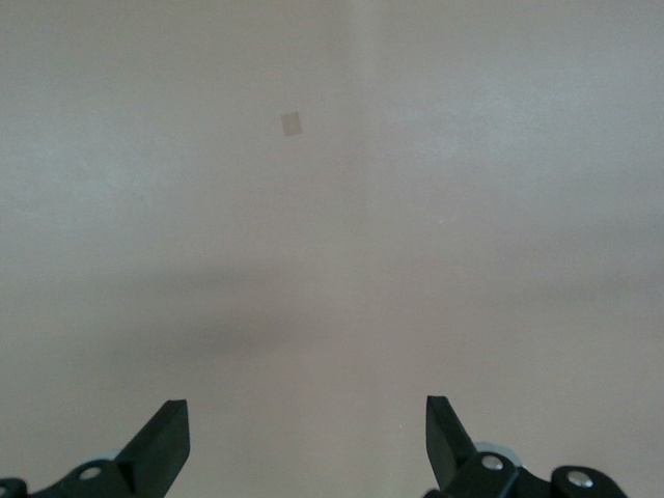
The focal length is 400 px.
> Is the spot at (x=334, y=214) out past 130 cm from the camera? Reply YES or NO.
NO
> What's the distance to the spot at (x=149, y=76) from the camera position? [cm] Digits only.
52.5
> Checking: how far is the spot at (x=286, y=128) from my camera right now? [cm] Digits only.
53.6
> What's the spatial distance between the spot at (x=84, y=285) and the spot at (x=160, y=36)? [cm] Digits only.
36.0
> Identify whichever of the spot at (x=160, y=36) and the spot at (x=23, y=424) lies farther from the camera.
spot at (x=23, y=424)
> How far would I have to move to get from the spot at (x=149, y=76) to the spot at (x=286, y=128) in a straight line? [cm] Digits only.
19.1
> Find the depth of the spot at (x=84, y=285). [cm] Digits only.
57.6
